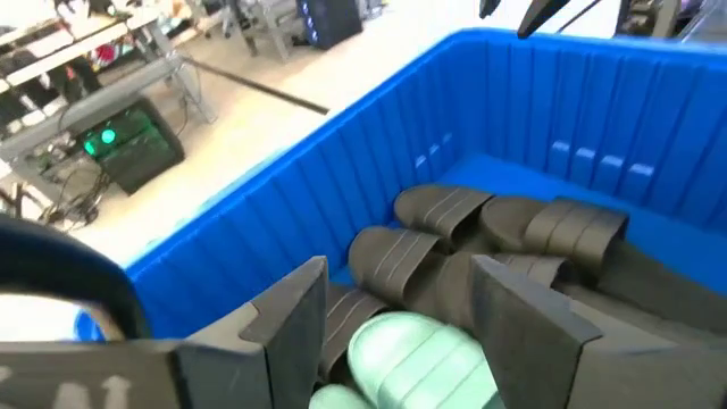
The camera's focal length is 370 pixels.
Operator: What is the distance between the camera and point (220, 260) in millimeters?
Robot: roughly 370 mm
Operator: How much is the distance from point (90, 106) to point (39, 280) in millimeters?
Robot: roughly 2828 mm
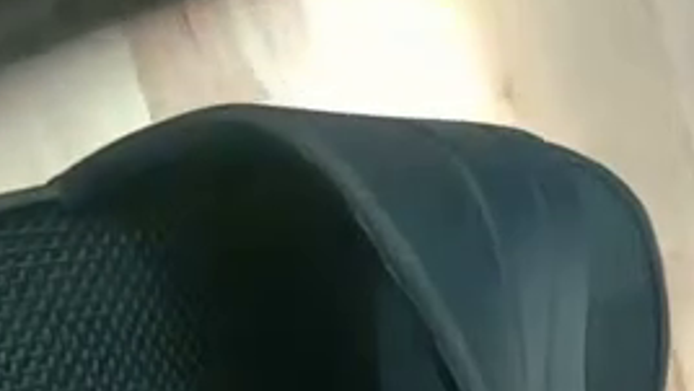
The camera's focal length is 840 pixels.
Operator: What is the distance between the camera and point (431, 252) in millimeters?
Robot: roughly 94 mm
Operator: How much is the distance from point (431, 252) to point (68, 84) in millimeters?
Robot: roughly 109 mm
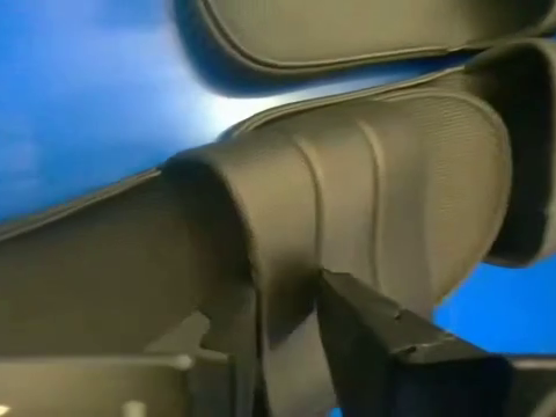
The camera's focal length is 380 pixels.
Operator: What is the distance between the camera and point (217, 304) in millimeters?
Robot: roughly 76 mm
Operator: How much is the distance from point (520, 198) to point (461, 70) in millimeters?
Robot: roughly 62 mm
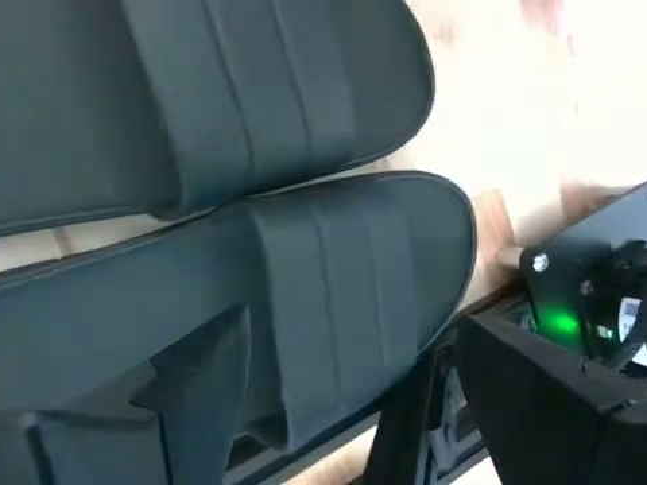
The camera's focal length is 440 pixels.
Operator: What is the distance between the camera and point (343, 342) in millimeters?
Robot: roughly 164 mm
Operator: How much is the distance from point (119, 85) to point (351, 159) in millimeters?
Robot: roughly 88 mm
